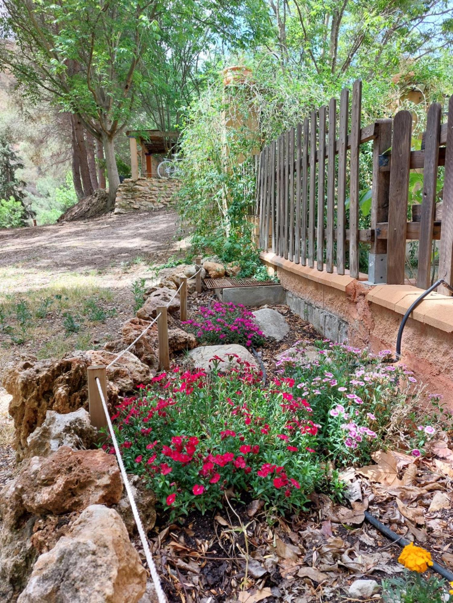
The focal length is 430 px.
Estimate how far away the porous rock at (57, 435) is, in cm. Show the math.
Endpoints: (27, 437), (97, 431)
Actual size: about 31.8 cm
Apparent size = sqrt((97 - 27)^2 + (437 - 431)^2) = 70 px
Distance = focal length * actual size / apparent size = 430 * 31.8 / 70 = 195.3 cm
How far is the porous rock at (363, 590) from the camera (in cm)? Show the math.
Endpoints: (348, 588), (379, 588)
Actual size: about 9.7 cm
Apparent size = 379 - 348 = 31 px
Distance = focal length * actual size / apparent size = 430 * 9.7 / 31 = 134.5 cm
